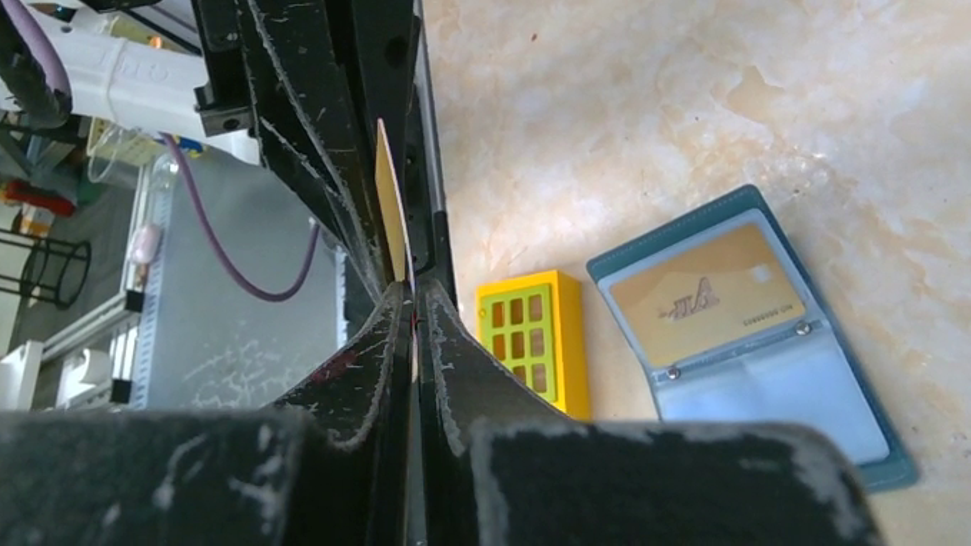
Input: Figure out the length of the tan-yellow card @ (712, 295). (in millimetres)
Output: 85 millimetres
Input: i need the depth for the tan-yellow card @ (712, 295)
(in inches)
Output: 13.0 inches
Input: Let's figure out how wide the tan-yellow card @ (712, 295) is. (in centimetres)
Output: 5.4 centimetres
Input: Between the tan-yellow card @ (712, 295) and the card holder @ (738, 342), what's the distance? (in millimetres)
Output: 29 millimetres
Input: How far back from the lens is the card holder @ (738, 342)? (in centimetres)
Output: 33.0 centimetres
